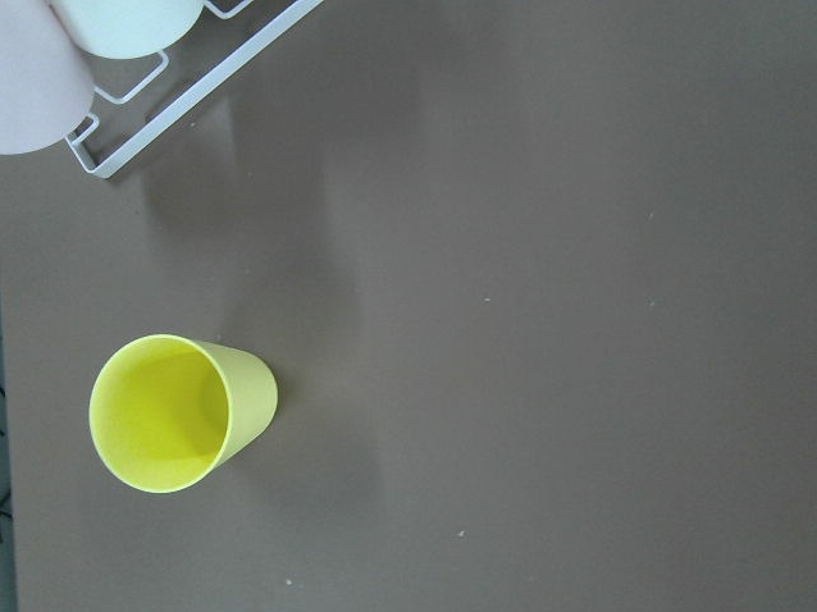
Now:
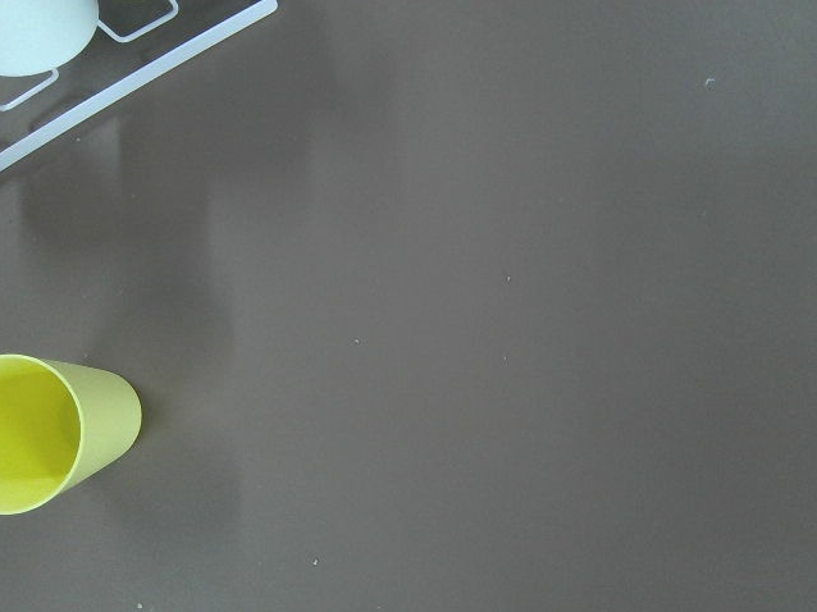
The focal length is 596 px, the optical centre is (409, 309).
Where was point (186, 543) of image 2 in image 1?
[330, 518]
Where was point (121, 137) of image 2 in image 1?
[232, 116]
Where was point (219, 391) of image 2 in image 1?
[350, 363]
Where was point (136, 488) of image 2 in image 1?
[277, 464]
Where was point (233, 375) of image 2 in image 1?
[363, 347]
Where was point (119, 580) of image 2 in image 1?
[269, 556]
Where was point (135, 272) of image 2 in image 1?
[258, 250]
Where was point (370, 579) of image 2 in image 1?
[522, 551]
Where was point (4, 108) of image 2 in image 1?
[121, 101]
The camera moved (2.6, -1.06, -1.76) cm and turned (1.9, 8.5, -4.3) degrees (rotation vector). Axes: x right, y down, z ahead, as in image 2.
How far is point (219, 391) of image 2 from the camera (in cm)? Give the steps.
In image 1: (350, 363)
Lens distortion: small
With the camera's turn undone = (350, 363) rotated by (-1.9, -8.5, 4.3) degrees = (254, 377)
Parallax in x = 254 − 219 = 35 px
Pixels from centre = 254 − 409 = -155 px
Depth = (focal length × move right − pixels from centre × move ahead) / parallax = (596 × 2.6 − (-155) × (-1.76)) / 35 = (1549.6 − 272.8) / 35 = 1276.8 / 35 = 36.5 cm
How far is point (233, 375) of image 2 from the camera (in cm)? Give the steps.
In image 1: (363, 347)
Lens distortion: small
With the camera's turn undone = (363, 347) rotated by (-1.9, -8.5, 4.3) degrees = (269, 361)
Parallax in x = 269 − 233 = 36 px
Pixels from centre = 269 − 409 = -140 px
Depth = (focal length × move right − pixels from centre × move ahead) / parallax = (596 × 2.6 − (-140) × (-1.76)) / 36 = (1549.6 − 246.4) / 36 = 1303.2 / 36 = 36.2 cm
